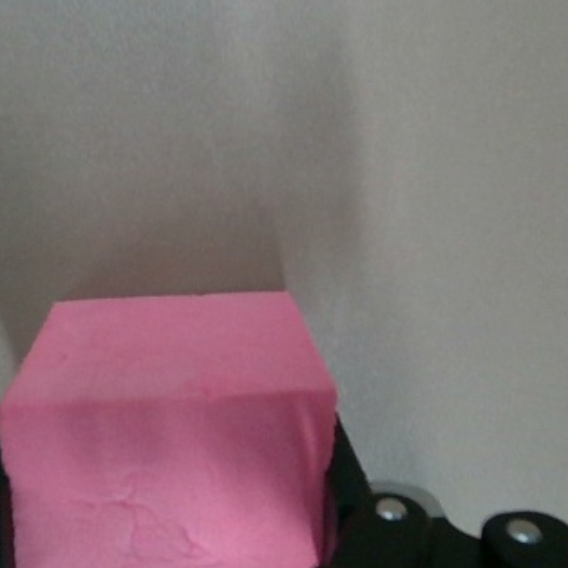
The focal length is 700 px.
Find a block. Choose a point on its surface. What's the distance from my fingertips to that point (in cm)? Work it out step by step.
Where the fingertips would meet: pixel (178, 466), depth: about 16.4 cm
Block: pixel (167, 420), depth: about 12.2 cm
Forward = object depth - fingertip depth = 12.2 - 16.4 = -4.2 cm
Right of the fingertips: about 0.1 cm
Down from the fingertips: about -2.4 cm
Straight-line distance = sqrt(forward^2 + right^2 + down^2) = sqrt((-4.2)^2 + 0.1^2 + (-2.4)^2) = 4.8 cm
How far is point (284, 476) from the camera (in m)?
0.125
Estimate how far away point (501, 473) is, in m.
0.196
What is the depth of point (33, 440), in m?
0.122
